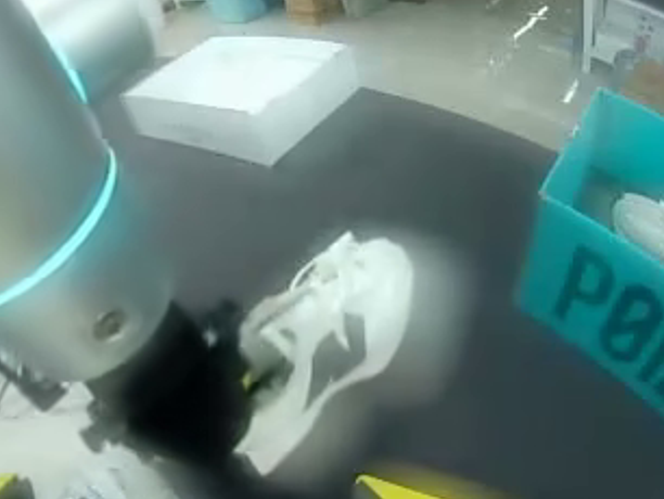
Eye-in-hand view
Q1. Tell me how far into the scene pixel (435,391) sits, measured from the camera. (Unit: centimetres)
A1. 44.3 cm

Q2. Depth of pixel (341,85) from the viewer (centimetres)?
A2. 83.0 cm

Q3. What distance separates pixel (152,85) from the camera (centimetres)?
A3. 84.6 cm

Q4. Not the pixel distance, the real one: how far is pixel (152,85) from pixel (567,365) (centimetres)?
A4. 85.8 cm

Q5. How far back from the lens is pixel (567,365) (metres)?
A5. 0.442 m

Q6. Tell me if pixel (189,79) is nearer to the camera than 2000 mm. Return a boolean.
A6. true

